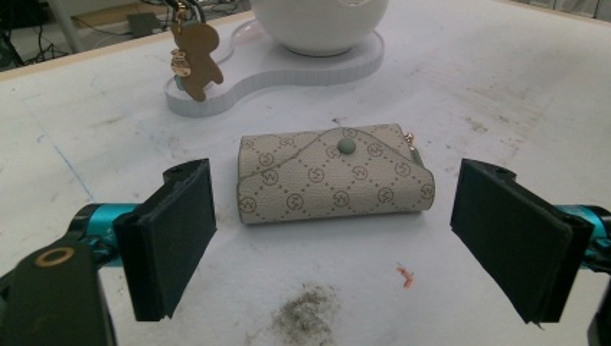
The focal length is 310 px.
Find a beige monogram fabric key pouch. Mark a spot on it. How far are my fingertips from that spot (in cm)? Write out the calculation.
Where the fingertips would meet: at (333, 190), depth ≈ 11.2 cm
Beige monogram fabric key pouch: at (332, 173), depth ≈ 16.6 cm
Ahead = object depth − fingertip depth = 16.6 − 11.2 = 5.4 cm
Right of the fingertips ≈ 0.4 cm
Down from the fingertips ≈ -0.6 cm
Straight-line distance = √(ahead² + right² + down²) = √(5.4² + 0.4² + (-0.6)²) = 5.4 cm
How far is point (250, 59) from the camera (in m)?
0.302
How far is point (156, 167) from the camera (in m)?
0.204
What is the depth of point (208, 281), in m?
0.147
